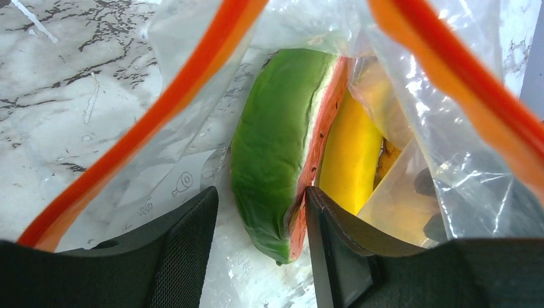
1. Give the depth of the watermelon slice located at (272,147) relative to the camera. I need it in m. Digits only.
0.132
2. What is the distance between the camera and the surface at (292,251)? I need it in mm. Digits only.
155
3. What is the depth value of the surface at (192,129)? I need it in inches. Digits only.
5.4
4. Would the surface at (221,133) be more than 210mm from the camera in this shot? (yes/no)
No
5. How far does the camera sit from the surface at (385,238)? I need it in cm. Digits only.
8.0
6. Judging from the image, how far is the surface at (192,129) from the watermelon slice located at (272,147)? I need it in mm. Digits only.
41
